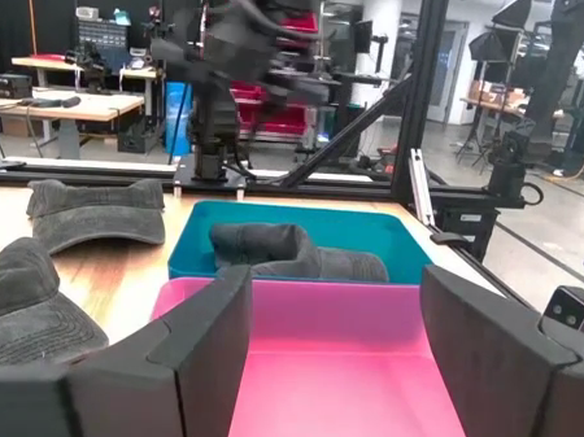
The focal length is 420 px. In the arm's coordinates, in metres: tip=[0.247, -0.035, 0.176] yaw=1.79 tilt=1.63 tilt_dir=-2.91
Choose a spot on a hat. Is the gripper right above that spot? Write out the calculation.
Hat: at (291, 252)
Spot straight below the gripper: below the image
Gap right in the image ≈ -0.009 m
Gap up in the image ≈ 0.283 m
Image right, in the arm's axes = (cos(yaw), sin(yaw)) = (cos(1.79), sin(1.79)) = (-0.217, 0.976)
Image up, in the arm's axes = (-sin(yaw), cos(yaw)) = (-0.976, -0.217)
Move = gap right × image right + gap up × image up = -0.009 × (-0.217, 0.976) + 0.283 × (-0.976, -0.217) = (-0.274, -0.070) m
Target = tip + move = (0.247, -0.035) + (-0.274, -0.070) = (-0.027, -0.105) m
Length of the move = √((-0.274)² + (-0.070)²) = 0.283 m
Lined up (within 0.02 m)? 0.283 ≥ 0.02, so no
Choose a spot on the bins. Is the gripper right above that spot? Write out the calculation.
Bins: at (336, 302)
Spot straight below the gripper: below the image
Gap right in the image ≈ 0.035 m
Gap up in the image ≈ 0.233 m
Image right, in the arm's axes = (cos(yaw), sin(yaw)) = (cos(1.79), sin(1.79)) = (-0.217, 0.976)
Image up, in the arm's axes = (-sin(yaw), cos(yaw)) = (-0.976, -0.217)
Move = gap right × image right + gap up × image up = 0.035 × (-0.217, 0.976) + 0.233 × (-0.976, -0.217) = (-0.235, -0.016) m
Target = tip + move = (0.247, -0.035) + (-0.235, -0.016) = (0.012, -0.051) m
Length of the move = √((-0.235)² + (-0.016)²) = 0.236 m
Lined up (within 0.02 m)? 0.236 ≥ 0.02, so no
